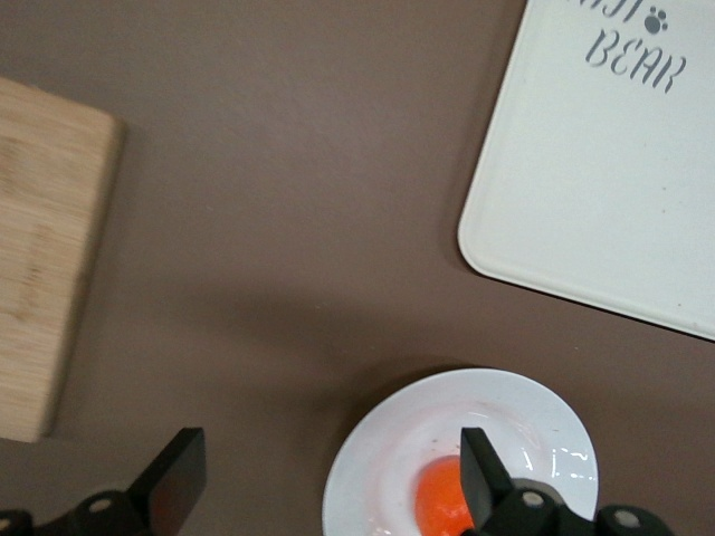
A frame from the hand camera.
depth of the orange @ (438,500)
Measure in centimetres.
32.5
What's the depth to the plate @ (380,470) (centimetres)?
35.1
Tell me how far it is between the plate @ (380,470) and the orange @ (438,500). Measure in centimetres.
5.1
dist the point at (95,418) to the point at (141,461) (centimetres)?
4.8
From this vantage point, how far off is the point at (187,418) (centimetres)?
33.3
